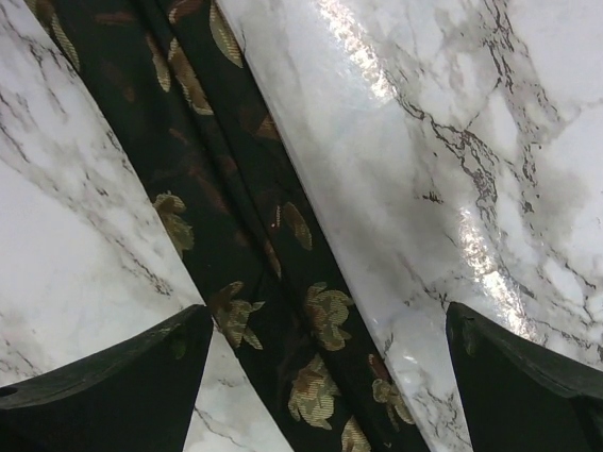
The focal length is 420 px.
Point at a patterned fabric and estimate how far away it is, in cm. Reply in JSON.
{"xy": [162, 66], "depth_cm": 14.4}
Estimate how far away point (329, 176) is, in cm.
15.9
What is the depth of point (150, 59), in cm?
14.2
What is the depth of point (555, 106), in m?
0.147
